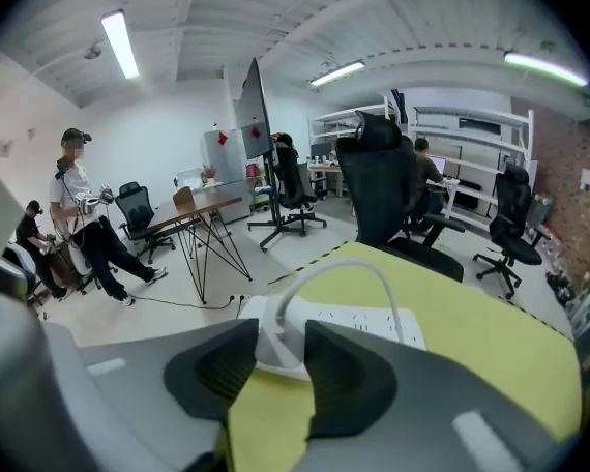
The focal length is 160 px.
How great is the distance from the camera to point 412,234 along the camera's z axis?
5.654ft

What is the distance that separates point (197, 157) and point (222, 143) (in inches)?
25.81

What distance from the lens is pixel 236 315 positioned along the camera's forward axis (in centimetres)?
99.0

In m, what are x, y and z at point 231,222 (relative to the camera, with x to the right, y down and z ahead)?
(-1.105, -0.251, 2.580)

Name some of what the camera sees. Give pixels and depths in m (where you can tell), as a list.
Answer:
- white charger (277,343)
- power strip (366,326): 0.155 m
- person (83,229)

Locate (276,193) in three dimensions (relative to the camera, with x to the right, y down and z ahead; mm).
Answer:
(-201, -487, 1723)

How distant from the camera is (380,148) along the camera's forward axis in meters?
0.647

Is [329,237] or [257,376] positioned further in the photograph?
[329,237]

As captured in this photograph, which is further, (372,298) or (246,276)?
(246,276)

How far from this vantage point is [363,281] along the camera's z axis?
260mm

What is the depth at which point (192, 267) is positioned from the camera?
4.930 feet

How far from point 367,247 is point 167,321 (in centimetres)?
144.5

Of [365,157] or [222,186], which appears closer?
[365,157]

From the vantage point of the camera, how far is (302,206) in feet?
7.074

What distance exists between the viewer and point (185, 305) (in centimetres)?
104.7

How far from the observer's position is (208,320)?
94.1cm

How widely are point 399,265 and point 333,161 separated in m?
2.700

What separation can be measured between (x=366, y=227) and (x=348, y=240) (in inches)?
46.18
